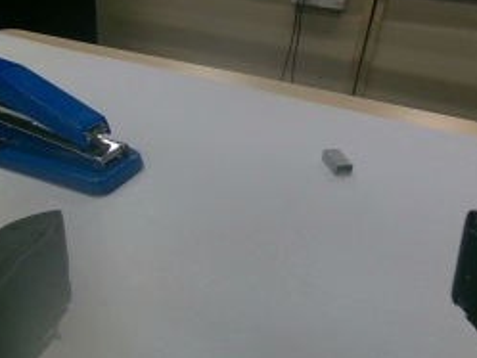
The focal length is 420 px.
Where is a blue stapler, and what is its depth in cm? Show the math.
Location: (35, 133)
Edges: (29, 175), (57, 88)
Span in the image = sqrt((57 - 29)**2 + (175 - 88)**2) = 91 px
True span ~ 5.9 cm
Distance = focal length * true span / span in the image = 420 * 5.9 / 91 = 27.2 cm
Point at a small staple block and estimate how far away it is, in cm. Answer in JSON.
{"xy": [336, 161], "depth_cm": 29.4}
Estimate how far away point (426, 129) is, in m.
0.362
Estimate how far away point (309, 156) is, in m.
0.313
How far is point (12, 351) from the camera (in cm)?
6.9
